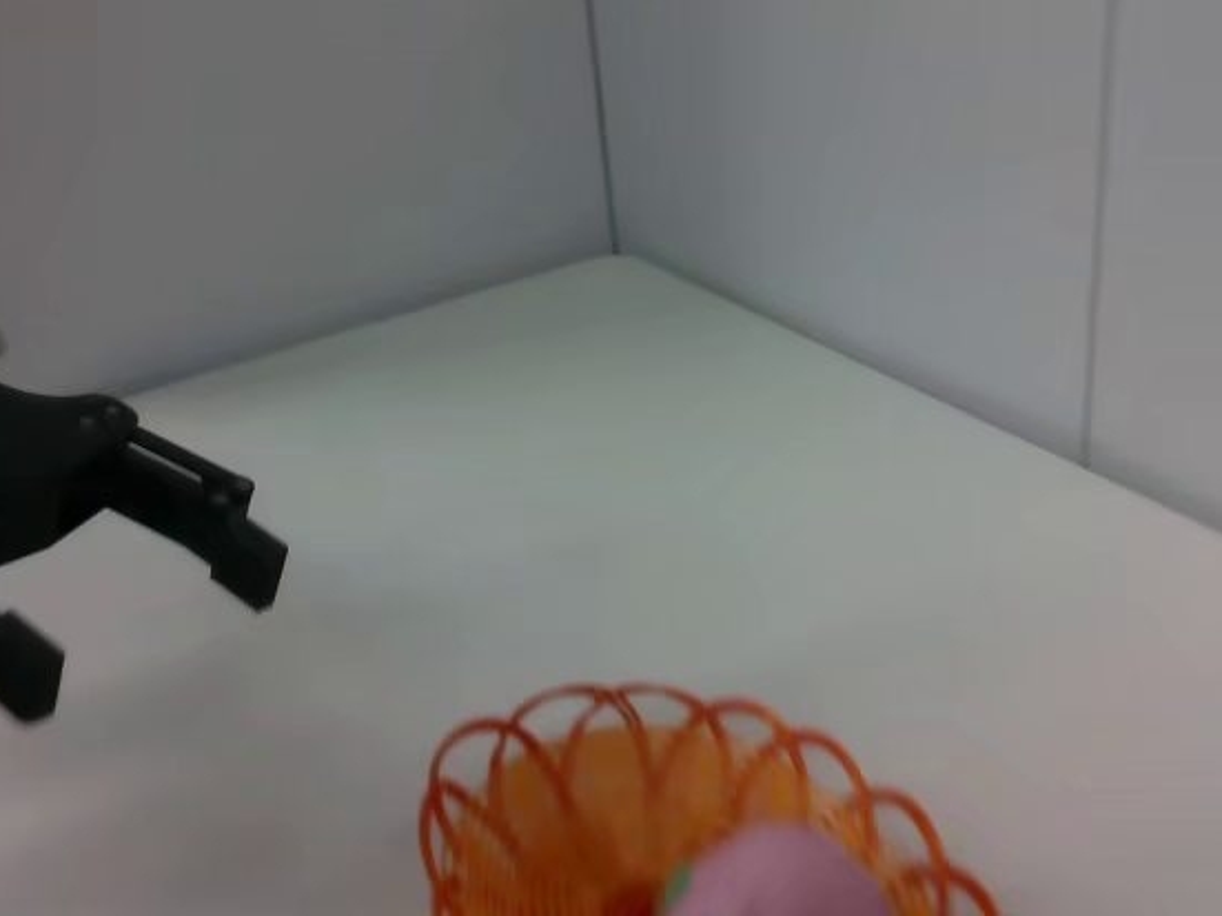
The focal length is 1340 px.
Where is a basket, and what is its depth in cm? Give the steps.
Position in the image: (546, 786)
Edge pixels: (422, 800), (914, 800)
Span in the image = 914 - 422 = 492 px
Physical span ≈ 14.3 cm
Distance from the camera = focal length · physical span / span in the image = 1340 · 14.3 / 492 = 38.9 cm
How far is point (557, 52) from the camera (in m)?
0.84
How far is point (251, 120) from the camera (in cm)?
77.2
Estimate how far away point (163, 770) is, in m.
0.47
